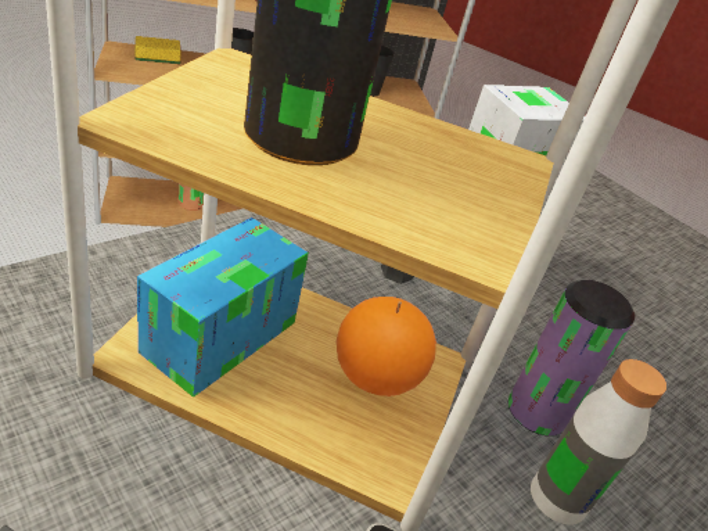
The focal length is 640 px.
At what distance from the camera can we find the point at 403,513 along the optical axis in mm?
450

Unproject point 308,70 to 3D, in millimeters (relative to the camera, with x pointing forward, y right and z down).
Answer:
(345, -25, -106)

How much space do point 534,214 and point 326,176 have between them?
129 millimetres

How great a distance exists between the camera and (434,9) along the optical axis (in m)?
1.625

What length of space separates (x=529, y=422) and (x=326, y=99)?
33.0 centimetres

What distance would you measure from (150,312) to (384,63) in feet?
3.960

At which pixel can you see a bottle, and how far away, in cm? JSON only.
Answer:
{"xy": [597, 442], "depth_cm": 43.2}

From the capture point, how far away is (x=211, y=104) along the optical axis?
42.4 cm

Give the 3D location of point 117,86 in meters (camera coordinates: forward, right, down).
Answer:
(2.219, -0.831, -0.627)

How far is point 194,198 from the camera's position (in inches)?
66.79

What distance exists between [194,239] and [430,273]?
38.3cm

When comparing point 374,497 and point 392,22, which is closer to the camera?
point 374,497

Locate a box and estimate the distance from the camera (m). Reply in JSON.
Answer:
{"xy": [218, 302], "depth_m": 0.457}

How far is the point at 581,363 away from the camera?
49.0 cm

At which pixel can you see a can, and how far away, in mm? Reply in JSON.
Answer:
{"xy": [570, 355], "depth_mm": 490}

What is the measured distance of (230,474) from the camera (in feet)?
1.501

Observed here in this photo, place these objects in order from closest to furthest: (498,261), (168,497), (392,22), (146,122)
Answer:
(498,261)
(146,122)
(168,497)
(392,22)

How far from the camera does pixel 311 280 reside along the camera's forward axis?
64.4cm

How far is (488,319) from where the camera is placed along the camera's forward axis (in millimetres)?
552

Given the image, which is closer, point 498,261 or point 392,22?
point 498,261
